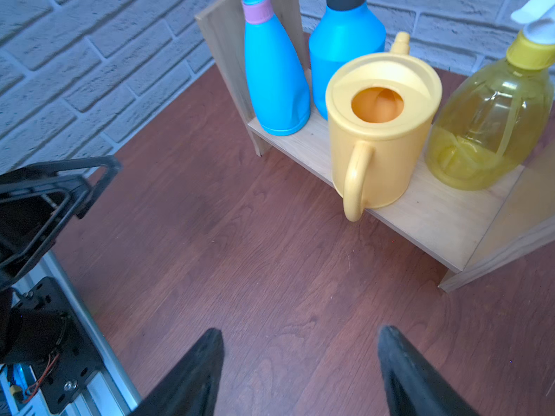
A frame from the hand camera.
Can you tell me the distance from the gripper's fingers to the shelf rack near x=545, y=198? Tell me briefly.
About 18.3 cm.
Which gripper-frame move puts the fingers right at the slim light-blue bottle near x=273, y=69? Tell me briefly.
3.8 cm to the left, 9.9 cm up and 25.9 cm forward from the fingertips.
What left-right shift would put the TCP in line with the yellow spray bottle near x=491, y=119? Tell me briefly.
Just about 16.0 cm to the right.
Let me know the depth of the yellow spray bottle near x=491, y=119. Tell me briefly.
20.2 cm or so.
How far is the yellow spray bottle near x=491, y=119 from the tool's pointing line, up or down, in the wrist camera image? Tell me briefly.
6.0 cm up relative to the gripper axis.
